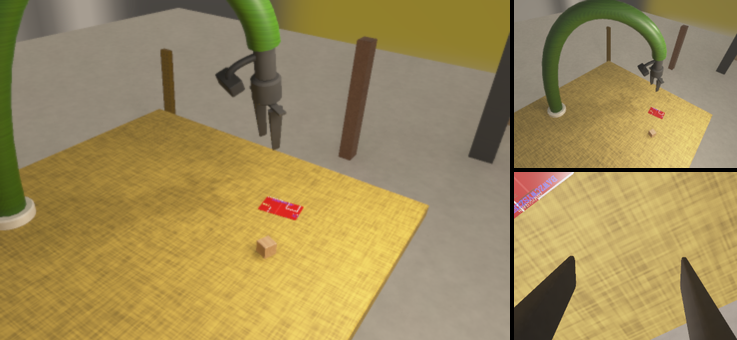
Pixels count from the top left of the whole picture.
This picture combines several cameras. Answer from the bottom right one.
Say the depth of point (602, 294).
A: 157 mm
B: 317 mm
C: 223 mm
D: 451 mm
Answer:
B: 317 mm
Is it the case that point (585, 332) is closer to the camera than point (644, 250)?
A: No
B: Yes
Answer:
A: No
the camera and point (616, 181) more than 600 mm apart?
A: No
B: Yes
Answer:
A: No
